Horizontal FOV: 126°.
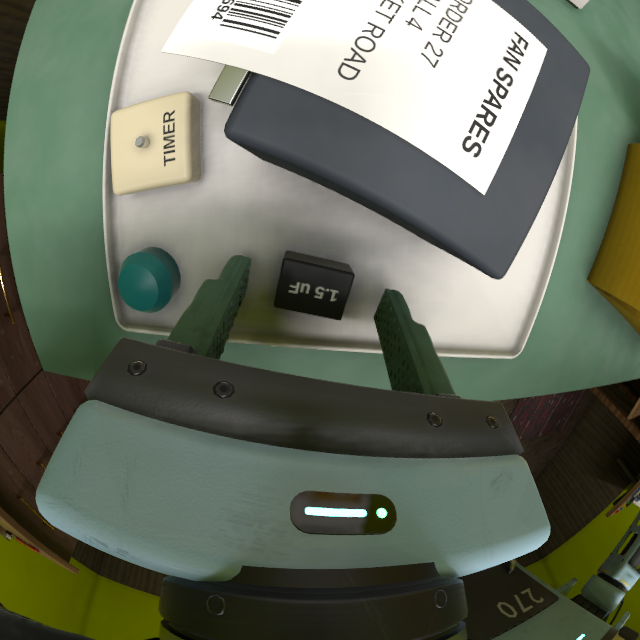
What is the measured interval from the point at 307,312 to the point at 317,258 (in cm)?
3.0

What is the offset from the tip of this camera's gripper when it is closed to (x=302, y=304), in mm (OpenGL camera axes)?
(-7, -8, -1)

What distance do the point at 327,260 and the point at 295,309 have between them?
0.107 feet

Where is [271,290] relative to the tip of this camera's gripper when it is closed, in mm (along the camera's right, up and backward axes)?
(-26, 1, -17)

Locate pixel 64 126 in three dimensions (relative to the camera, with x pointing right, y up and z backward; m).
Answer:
(-0.173, 0.131, -0.110)

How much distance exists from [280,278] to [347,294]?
3.6cm

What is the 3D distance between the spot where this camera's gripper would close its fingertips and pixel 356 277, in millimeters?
30

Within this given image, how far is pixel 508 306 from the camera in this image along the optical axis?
0.183 m

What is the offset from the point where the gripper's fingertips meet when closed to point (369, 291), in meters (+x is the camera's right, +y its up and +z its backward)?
(0.032, 0.001, -0.021)

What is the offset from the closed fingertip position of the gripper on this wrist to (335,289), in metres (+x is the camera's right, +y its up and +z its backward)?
(0.010, -0.001, 0.002)

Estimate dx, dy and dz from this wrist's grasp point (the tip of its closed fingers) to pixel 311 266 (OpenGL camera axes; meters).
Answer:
(-0.002, 0.010, 0.008)

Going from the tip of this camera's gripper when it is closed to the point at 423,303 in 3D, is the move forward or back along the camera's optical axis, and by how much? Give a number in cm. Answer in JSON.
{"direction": "forward", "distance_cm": 2.6}

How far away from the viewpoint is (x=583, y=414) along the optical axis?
1570mm

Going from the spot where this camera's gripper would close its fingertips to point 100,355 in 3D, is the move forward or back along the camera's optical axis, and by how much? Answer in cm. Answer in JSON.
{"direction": "forward", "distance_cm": 3.6}

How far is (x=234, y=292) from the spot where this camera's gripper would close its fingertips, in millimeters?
51

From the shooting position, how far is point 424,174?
0.076 m

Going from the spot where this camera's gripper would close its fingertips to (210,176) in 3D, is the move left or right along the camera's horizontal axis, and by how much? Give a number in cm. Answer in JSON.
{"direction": "left", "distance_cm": 5.8}

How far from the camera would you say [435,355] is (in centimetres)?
11.1

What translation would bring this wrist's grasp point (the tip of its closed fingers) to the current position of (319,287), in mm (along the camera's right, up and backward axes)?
(2, 0, 3)

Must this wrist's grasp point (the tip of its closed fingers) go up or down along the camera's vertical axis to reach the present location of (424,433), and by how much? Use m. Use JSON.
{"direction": "down", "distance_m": 0.043}
